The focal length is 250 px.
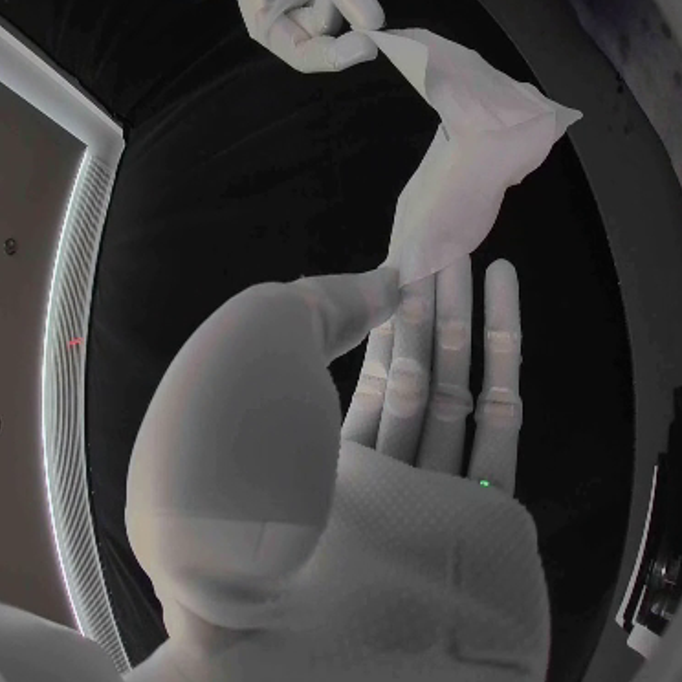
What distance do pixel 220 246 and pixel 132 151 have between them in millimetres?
1020

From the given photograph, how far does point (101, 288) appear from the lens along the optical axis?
829 millimetres

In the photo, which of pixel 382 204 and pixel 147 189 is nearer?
pixel 382 204

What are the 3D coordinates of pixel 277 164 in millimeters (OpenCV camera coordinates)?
(-179, -410, 638)

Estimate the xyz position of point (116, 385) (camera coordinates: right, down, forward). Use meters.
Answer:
(-0.866, 0.151, 0.725)

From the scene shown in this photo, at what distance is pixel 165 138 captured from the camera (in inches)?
32.47

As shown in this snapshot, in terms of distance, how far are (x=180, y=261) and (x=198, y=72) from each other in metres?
0.838

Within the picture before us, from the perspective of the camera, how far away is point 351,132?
23.15 inches

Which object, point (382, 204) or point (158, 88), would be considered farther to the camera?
point (158, 88)

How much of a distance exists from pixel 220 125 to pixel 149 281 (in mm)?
537

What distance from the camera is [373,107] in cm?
57.9

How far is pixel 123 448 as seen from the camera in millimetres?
685

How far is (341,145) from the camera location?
591 millimetres

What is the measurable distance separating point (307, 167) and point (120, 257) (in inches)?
35.57

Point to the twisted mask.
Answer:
(475, 162)

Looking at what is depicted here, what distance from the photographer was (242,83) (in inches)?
28.71

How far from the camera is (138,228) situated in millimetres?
792
